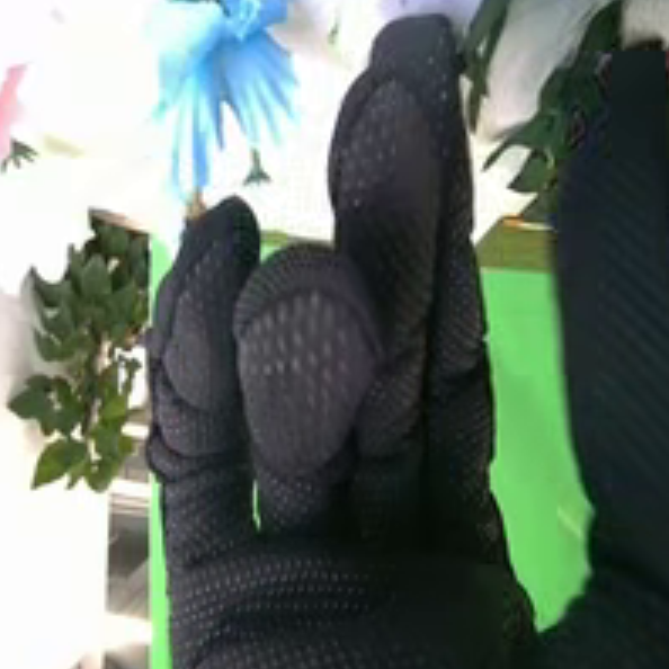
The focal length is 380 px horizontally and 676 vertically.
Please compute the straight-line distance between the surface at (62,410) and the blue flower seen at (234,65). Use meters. Around 3.10 meters
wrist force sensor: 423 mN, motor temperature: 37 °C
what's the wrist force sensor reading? 423 mN
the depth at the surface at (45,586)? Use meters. Around 2.79 meters
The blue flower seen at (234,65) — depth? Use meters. Around 0.08 meters
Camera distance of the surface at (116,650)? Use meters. Around 3.35 meters
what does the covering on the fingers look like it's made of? it looks like a stretchy textured fabric with small raised dots.
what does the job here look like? handling or arranging flowers
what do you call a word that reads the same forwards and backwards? a palindrome
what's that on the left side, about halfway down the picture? it's a sprig of leafy foliage.
